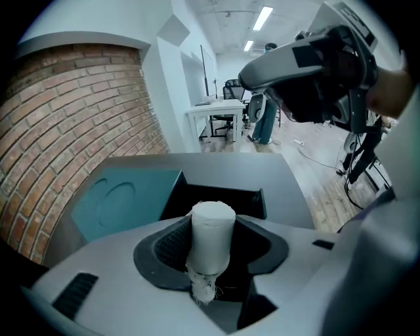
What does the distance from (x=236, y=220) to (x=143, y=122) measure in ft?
2.950

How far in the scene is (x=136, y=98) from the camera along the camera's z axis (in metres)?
0.546

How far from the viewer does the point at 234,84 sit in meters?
1.696

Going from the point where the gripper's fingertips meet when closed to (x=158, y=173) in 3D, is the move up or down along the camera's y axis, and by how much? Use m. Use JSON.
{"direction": "up", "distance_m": 0.043}

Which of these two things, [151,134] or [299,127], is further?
[299,127]

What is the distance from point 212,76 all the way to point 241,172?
8.183 ft

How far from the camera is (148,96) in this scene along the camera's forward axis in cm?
65.7

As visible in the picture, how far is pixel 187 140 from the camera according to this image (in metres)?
1.045

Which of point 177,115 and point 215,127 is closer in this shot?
point 177,115

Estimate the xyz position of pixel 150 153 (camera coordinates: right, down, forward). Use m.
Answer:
(-0.518, -0.115, 0.768)

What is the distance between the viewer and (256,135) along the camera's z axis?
173.9 cm

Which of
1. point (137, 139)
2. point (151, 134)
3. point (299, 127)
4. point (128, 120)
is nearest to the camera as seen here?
point (128, 120)

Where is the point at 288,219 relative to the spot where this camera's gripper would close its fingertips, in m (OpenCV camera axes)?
(0.121, 0.035, 0.020)

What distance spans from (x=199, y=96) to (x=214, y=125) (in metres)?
0.956

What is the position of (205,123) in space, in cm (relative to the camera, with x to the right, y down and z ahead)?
(-15.3, -113.3, 240.0)

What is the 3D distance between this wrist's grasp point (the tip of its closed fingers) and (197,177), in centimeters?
12.9

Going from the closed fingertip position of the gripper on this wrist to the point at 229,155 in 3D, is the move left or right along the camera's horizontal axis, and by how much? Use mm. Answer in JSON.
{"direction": "right", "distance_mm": 45}

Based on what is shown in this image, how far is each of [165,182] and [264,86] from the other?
16.9cm

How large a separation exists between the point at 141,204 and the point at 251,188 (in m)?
0.189

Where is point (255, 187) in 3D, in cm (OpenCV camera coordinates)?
(9.1, 4.1, 18.9)

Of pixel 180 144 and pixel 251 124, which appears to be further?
pixel 251 124

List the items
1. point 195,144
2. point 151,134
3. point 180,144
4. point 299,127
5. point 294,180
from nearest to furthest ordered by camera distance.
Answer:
point 294,180 → point 151,134 → point 180,144 → point 195,144 → point 299,127

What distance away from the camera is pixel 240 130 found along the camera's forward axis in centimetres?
102.1

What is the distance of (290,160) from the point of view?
52.59 inches

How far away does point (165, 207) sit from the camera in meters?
0.108

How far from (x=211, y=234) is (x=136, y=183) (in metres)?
0.139

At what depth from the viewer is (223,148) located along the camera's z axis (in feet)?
5.634
